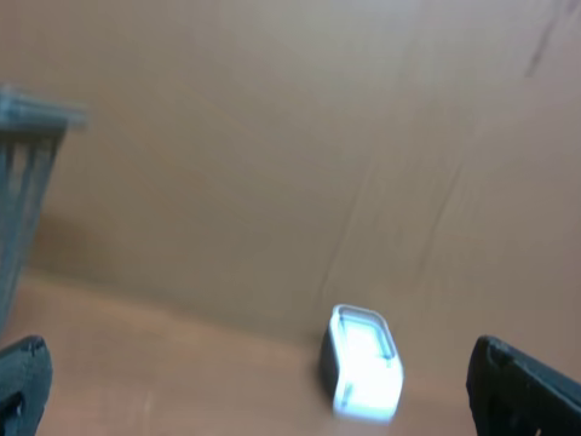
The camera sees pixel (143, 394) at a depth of 41 centimeters.
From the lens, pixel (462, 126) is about 63 centimeters away.
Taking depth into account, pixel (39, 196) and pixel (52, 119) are 9 centimeters apart.
